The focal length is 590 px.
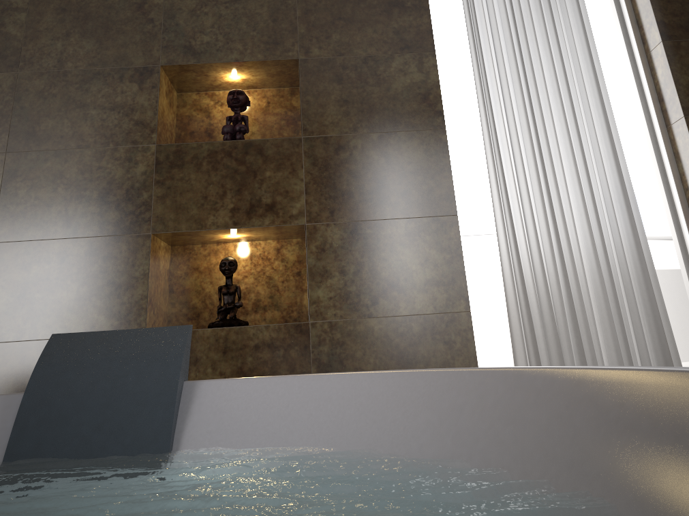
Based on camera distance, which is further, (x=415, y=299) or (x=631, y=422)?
(x=415, y=299)

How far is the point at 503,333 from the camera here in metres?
4.71

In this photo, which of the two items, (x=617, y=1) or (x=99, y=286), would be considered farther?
(x=617, y=1)

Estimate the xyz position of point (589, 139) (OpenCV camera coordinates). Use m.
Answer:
(0.99, -0.47, 2.34)

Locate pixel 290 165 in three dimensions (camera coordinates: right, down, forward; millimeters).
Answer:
(-214, -361, 2319)

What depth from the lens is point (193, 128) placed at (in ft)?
8.64

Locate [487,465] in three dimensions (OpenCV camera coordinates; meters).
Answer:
(0.20, 0.28, 0.90)

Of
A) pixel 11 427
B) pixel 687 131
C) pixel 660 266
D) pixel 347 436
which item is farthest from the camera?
pixel 660 266

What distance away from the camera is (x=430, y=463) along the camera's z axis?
0.95 metres

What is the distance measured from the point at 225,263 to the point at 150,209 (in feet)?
1.17

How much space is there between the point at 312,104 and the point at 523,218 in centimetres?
95

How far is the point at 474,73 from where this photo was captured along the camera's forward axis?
2.35 m

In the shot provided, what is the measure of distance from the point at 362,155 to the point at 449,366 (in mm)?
838

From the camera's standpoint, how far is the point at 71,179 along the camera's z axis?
2.30 meters

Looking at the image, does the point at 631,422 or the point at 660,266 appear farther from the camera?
the point at 660,266

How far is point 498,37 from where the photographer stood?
2.37m

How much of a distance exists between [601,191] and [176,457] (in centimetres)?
184

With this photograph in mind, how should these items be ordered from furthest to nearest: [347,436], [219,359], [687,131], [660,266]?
[660,266]
[687,131]
[219,359]
[347,436]

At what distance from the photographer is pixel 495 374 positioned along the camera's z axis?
987 millimetres

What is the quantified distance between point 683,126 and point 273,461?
222 centimetres

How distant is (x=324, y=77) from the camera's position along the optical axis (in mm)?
2379

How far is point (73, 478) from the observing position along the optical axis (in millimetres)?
1052

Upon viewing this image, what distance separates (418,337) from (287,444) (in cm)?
109
